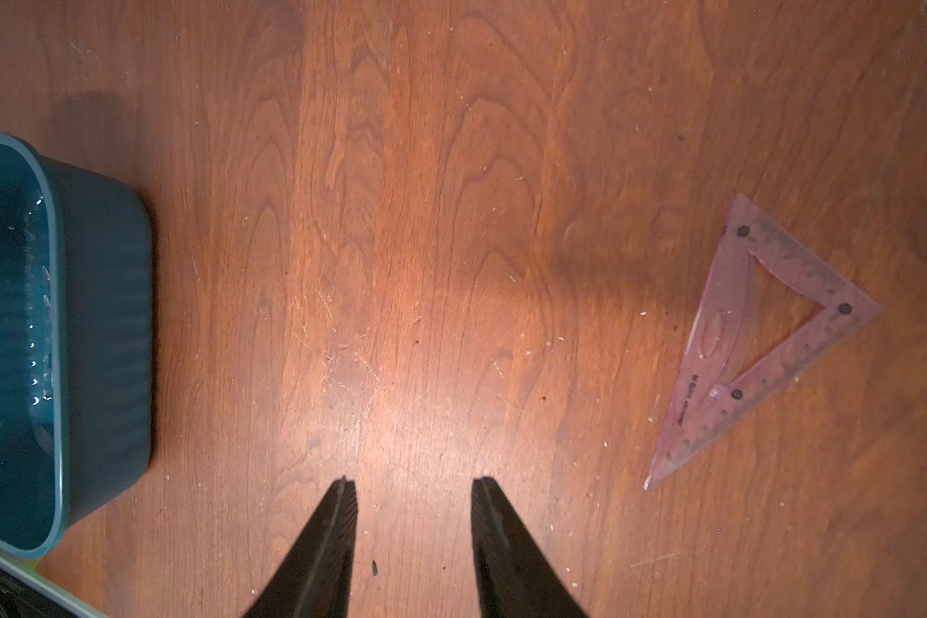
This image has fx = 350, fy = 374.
To be in line with the pink-tinted ruler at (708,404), the fingertips should slide 131 mm to the right.
Along the gripper's pointing direction, the pink-tinted ruler lies ahead of the fingertips by 61 mm.
